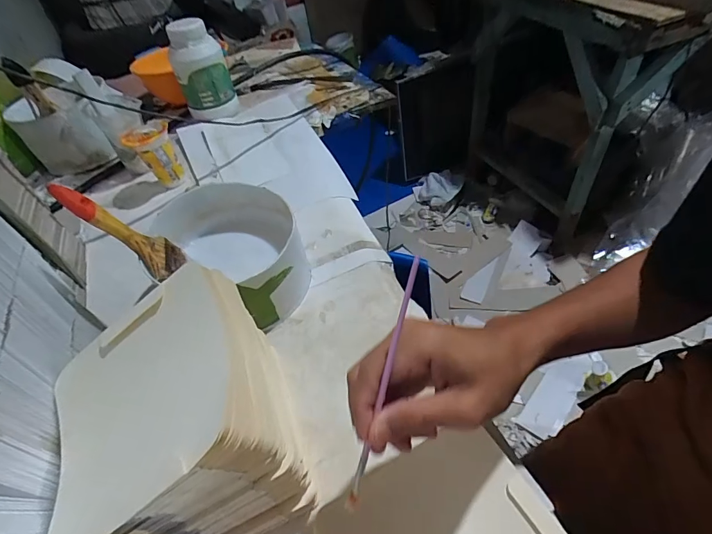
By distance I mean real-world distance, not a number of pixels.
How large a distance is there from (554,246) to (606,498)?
112.2cm

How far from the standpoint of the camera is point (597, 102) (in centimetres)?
107.7

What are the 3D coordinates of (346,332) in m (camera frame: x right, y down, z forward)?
(-0.011, 0.074, 0.451)

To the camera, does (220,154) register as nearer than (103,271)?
No

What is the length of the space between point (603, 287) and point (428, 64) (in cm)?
132.8

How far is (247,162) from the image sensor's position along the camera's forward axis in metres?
0.668

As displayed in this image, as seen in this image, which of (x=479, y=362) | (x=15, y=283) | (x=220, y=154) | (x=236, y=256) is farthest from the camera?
(x=220, y=154)

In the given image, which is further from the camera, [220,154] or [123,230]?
[220,154]

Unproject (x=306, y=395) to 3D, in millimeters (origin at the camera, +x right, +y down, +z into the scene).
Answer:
(-51, 132, 406)

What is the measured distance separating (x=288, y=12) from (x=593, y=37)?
5.997 ft

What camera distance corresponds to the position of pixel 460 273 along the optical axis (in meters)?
1.349

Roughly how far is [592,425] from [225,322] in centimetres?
42.2

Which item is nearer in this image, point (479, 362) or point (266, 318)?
point (479, 362)

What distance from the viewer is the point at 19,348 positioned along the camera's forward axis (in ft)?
1.047

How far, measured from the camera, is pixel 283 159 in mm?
685

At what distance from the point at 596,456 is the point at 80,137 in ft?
2.908

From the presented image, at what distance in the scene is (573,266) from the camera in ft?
4.233

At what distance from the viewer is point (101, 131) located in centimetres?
65.4

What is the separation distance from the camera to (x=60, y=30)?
6.251 ft

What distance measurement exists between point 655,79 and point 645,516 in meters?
1.015

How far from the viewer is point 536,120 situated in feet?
4.270

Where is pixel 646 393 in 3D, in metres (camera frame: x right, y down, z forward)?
(0.327, 0.142, 0.446)

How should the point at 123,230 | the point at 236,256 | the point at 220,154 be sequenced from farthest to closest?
the point at 220,154, the point at 236,256, the point at 123,230
